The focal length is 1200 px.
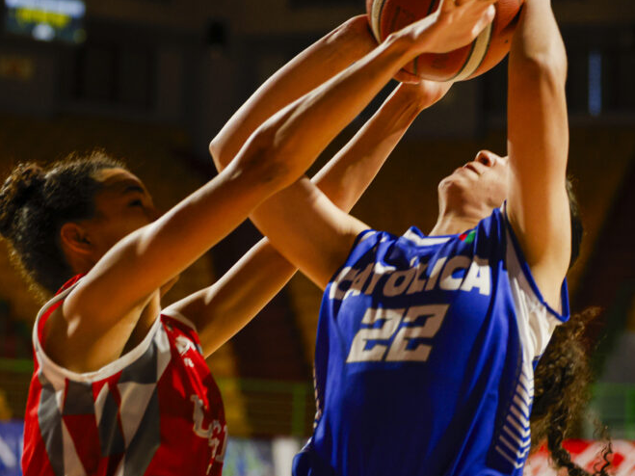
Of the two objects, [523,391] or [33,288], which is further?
[33,288]

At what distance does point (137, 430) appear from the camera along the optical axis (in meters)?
2.38

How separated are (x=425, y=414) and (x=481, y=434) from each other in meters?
0.11

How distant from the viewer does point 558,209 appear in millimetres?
2231

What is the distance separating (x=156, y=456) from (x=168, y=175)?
50.1ft

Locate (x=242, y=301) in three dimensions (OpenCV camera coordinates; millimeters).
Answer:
(-179, 151, 2858)

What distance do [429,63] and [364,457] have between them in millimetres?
826

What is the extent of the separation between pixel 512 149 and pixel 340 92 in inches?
14.4

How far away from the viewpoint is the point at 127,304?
7.23ft

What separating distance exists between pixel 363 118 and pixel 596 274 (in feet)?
15.6

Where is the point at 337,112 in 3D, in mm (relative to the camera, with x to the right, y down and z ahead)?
(35, -218, 2075)

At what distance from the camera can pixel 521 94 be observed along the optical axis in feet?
7.30

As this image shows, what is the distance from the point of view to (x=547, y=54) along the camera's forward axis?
2.24 metres

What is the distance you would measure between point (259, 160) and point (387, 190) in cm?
1532

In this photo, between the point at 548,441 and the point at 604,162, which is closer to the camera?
the point at 548,441

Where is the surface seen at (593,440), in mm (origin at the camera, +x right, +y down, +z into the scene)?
(2579, 1898, 11233)

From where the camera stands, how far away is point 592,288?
15.1 m

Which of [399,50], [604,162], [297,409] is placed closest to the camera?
[399,50]

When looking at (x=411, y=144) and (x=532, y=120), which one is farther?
(x=411, y=144)

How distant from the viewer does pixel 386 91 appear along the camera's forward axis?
52.5ft

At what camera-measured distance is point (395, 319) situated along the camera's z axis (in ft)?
7.47

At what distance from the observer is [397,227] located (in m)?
16.1

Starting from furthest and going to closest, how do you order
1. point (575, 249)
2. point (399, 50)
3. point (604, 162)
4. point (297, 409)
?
1. point (604, 162)
2. point (297, 409)
3. point (575, 249)
4. point (399, 50)
